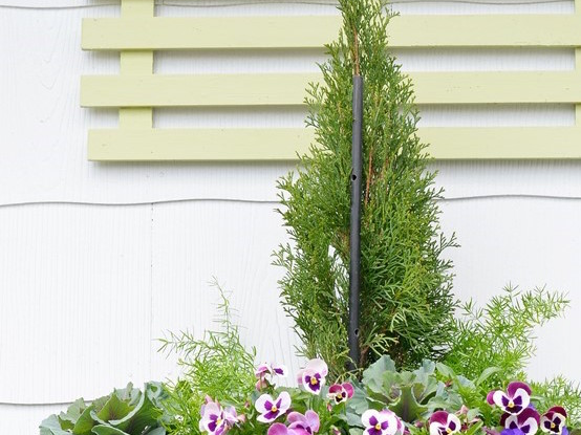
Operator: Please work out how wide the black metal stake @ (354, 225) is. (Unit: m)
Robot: 0.01 metres
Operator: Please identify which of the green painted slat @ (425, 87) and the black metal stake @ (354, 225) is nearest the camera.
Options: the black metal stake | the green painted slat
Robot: the black metal stake
